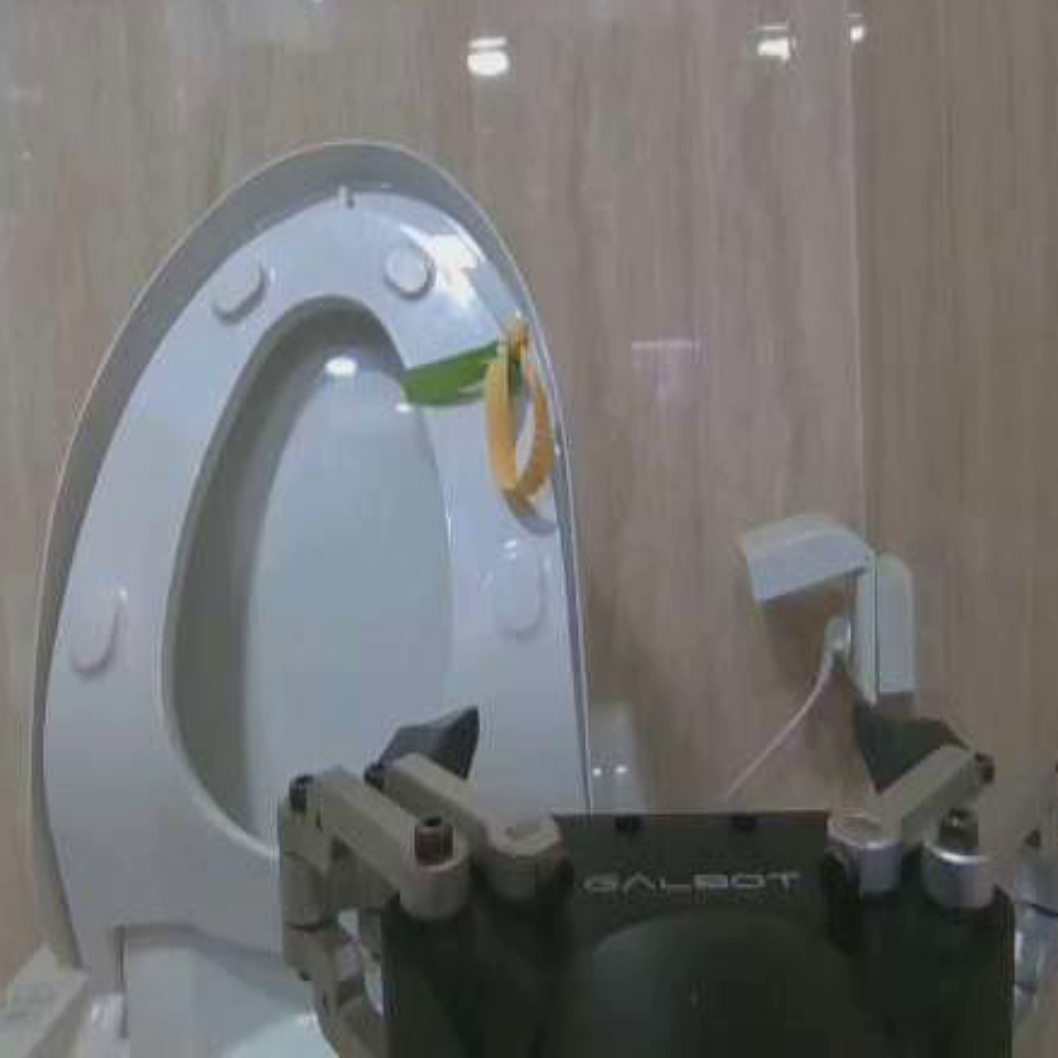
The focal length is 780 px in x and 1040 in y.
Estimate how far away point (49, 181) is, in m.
0.856
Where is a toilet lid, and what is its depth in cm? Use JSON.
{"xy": [290, 565], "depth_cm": 58.8}
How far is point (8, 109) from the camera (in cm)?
86.1
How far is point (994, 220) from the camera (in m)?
0.539
